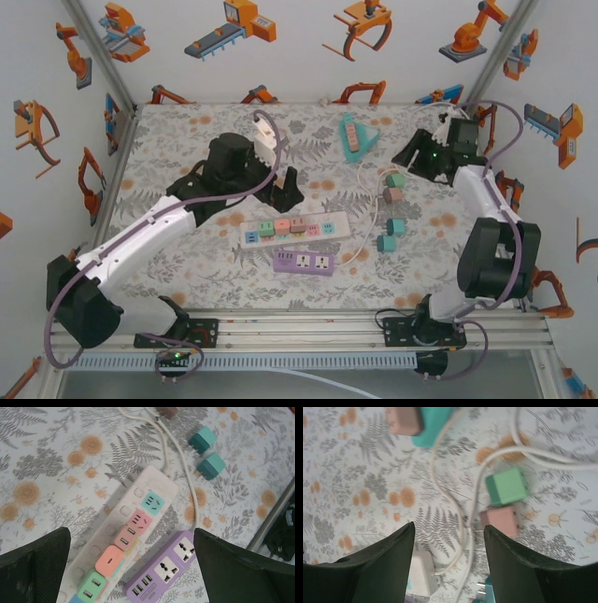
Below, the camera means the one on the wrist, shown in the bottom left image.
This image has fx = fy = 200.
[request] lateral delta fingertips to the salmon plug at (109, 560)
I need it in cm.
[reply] 3.0 cm left.
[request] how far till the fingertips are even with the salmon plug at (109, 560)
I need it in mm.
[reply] Roughly 42 mm.
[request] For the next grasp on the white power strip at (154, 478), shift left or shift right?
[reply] Right.
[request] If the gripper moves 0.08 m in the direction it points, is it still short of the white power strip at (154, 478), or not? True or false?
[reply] True.
